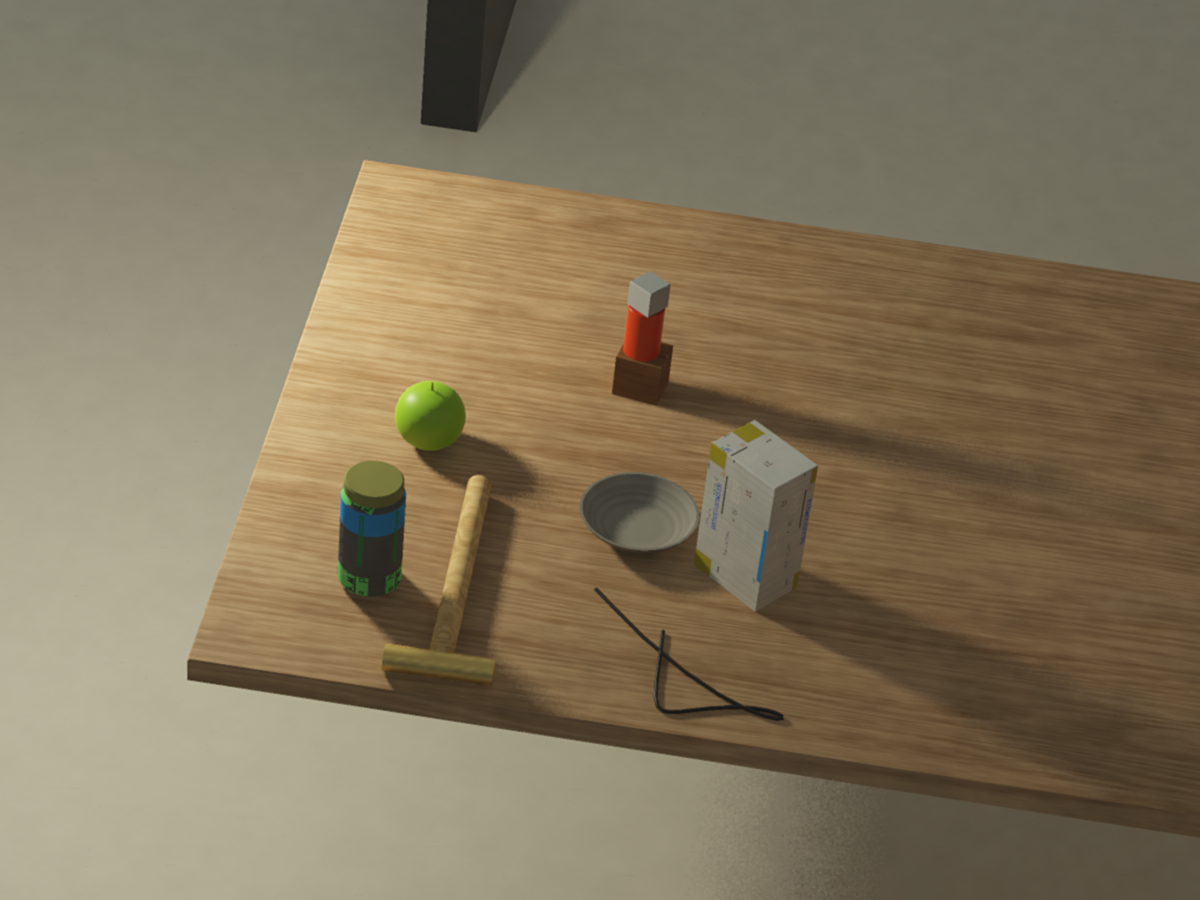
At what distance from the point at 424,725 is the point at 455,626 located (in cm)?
102.7

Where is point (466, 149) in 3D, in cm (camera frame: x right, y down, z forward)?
(-22.7, -51.1, 508.0)

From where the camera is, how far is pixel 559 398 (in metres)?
3.331

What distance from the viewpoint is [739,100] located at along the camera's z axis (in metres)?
5.274

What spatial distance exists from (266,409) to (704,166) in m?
1.007

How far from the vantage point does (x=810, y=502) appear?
9.985ft

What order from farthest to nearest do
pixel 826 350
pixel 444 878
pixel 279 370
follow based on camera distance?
pixel 279 370, pixel 444 878, pixel 826 350

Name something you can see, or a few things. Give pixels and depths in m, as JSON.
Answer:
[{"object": "cylinder", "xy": [643, 335], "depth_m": 3.284}, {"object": "hammer", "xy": [451, 606], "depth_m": 3.013}]

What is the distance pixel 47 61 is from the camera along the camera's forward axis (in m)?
5.180

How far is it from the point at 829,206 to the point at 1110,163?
54.3 centimetres

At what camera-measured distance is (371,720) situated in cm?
400.0

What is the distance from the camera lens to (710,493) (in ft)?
10.047

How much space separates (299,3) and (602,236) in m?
1.977

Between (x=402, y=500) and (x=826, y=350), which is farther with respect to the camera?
(x=826, y=350)

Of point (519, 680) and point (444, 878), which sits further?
point (444, 878)

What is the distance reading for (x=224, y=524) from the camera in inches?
168.56

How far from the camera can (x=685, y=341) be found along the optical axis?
3.433 metres

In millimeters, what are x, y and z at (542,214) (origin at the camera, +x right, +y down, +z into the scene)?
(-69, -284, 3606)
